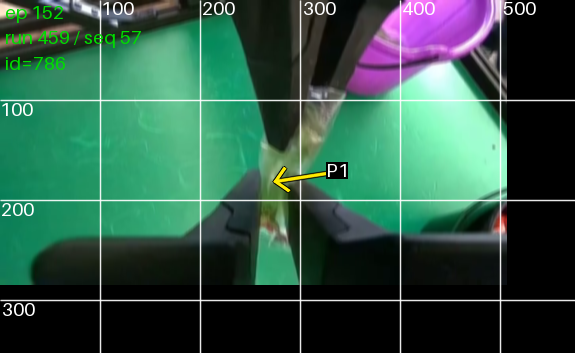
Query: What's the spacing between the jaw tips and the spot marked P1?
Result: 0.1 inches
